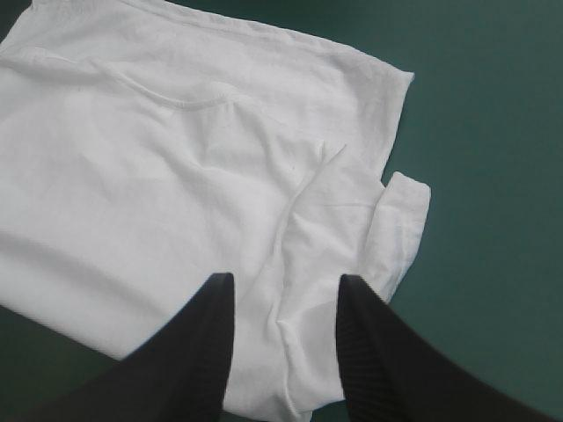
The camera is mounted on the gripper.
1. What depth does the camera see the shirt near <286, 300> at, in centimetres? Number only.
33.2
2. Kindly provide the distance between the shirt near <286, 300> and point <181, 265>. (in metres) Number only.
0.090
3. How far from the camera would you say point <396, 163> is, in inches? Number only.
14.7
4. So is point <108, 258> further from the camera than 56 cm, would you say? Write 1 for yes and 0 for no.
0
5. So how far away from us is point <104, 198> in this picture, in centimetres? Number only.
38.9
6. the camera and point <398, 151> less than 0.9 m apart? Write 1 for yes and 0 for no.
1
